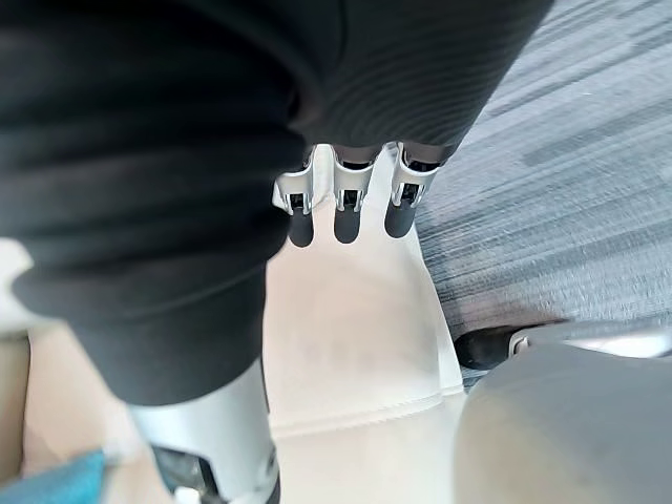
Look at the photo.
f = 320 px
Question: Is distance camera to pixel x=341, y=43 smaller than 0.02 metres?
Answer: no

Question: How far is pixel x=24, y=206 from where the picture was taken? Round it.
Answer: About 0.04 metres.

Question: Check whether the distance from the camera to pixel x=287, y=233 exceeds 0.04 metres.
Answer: yes

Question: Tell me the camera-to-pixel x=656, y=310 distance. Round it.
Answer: Its depth is about 0.46 metres.

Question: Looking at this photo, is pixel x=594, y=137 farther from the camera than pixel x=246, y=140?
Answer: yes

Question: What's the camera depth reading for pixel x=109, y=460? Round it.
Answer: Around 0.34 metres.

